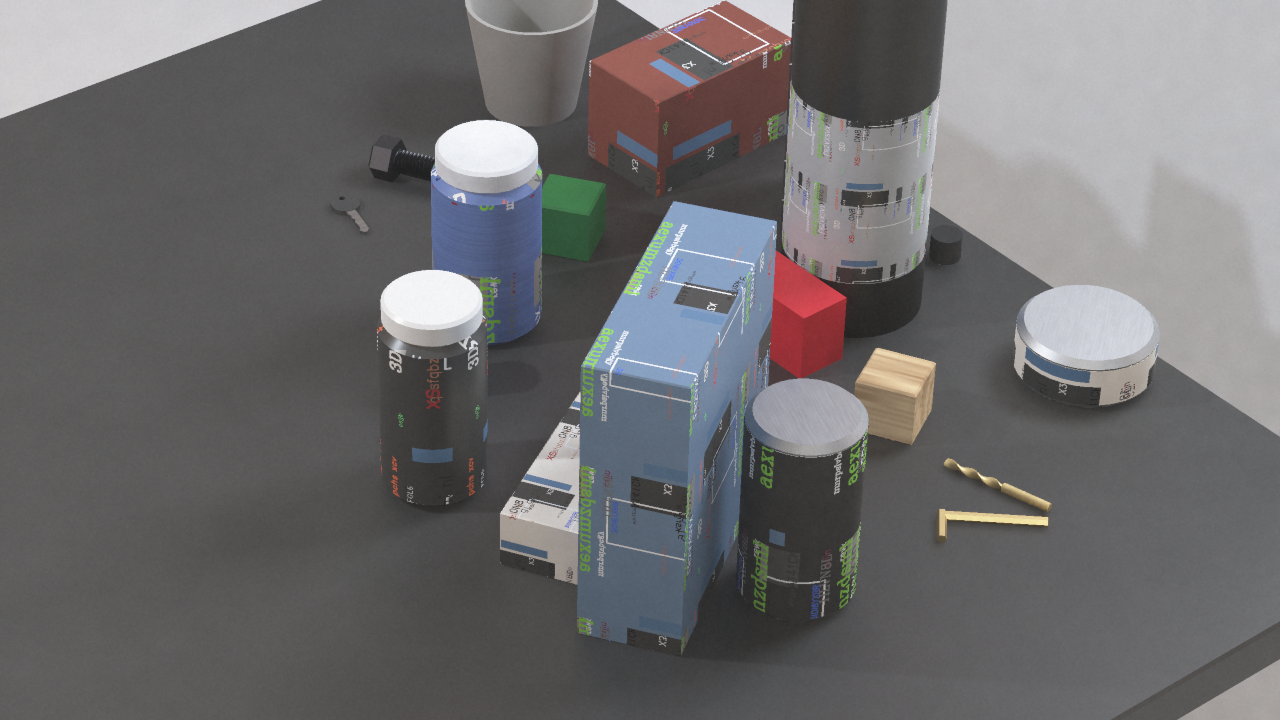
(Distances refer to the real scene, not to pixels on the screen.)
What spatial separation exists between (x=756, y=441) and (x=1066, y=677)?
212 millimetres

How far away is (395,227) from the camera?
217.4cm

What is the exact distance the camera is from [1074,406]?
203.9cm

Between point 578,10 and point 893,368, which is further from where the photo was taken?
point 578,10

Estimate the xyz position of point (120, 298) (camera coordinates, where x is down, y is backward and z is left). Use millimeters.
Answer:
(-38, -2106, 318)

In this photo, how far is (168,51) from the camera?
3.635 m

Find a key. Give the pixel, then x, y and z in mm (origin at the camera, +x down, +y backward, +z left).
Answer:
(350, 210), at (-95, -2183, 183)

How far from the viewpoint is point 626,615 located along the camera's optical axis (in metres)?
1.846

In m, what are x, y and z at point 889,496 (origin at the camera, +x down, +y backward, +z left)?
(0.078, -1.967, -0.142)

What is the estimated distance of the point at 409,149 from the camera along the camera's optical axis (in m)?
2.247

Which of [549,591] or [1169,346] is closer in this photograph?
[549,591]

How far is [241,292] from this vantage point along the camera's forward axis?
2.114 metres

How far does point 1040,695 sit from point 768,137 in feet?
1.806

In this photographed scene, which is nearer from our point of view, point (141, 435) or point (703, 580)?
point (703, 580)

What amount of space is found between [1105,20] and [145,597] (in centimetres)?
99.1

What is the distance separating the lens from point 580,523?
181.9cm

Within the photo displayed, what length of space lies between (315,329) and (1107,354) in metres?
0.475

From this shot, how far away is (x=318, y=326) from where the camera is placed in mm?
2087

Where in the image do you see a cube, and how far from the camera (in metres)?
(896, 394), 1.987 metres
